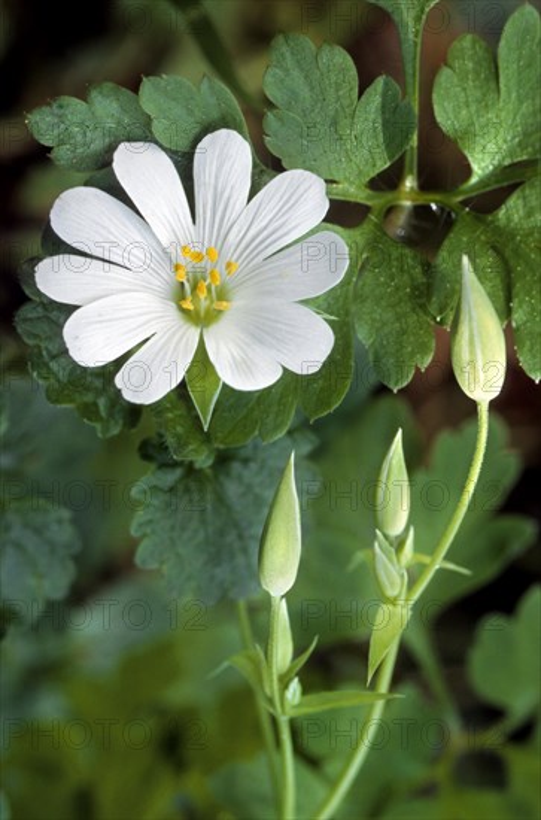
Operator: Compute the real length of the green flower bud at column 477, row 340. Measure in mm. Leave out the unit.
Robot: 11
Operator: Tell me how wide the white flower at column 194, row 270 is. Measure in mm. Leave out the unit.
Robot: 24
Operator: What would you say the width of the green flower bud at column 477, row 340 is? Measure in mm. Leave out the unit.
Robot: 4
Operator: What's the green leaf at column 209, row 521's width? Measure in mm. Leave out the unit.
Robot: 16
Operator: Could you tell me the width of the lobed leaf at column 331, row 114? Measure in mm. Leave out the unit.
Robot: 12
